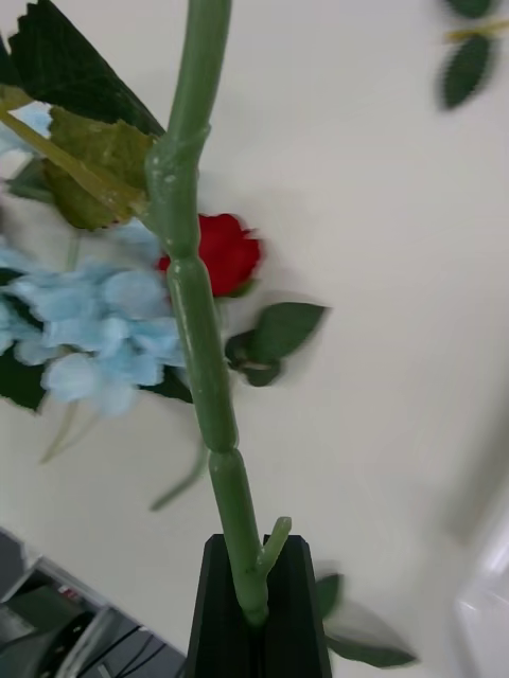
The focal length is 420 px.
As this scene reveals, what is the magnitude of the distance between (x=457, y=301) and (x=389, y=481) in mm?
147

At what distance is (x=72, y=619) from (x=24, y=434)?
40.5 centimetres

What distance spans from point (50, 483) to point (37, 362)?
0.16m

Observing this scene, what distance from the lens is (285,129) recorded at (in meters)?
0.33

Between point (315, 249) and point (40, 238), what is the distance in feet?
1.02

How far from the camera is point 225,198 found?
1.180 ft

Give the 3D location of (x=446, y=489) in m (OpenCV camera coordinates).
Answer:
(0.148, 0.112, 0.309)

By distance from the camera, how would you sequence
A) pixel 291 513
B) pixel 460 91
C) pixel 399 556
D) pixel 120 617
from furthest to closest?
pixel 120 617, pixel 291 513, pixel 399 556, pixel 460 91

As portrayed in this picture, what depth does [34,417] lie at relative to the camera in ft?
1.61

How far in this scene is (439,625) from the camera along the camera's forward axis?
0.32 meters

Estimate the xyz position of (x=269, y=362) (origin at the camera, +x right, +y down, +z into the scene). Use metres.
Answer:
(0.017, 0.018, 0.337)

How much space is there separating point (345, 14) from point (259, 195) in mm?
142

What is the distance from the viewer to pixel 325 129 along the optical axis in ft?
1.04

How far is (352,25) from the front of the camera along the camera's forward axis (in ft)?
0.99

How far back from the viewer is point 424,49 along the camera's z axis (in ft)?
0.94

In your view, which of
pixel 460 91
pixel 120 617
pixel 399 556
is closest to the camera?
pixel 460 91

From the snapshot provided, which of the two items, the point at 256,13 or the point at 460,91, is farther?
the point at 256,13

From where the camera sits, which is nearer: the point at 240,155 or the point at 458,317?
the point at 458,317

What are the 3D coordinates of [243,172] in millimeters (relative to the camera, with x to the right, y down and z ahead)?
(-5, -142, 350)

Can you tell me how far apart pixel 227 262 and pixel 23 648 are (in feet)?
2.33

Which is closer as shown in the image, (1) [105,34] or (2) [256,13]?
(2) [256,13]

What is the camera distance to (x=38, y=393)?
433 millimetres

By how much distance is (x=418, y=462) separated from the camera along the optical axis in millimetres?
315
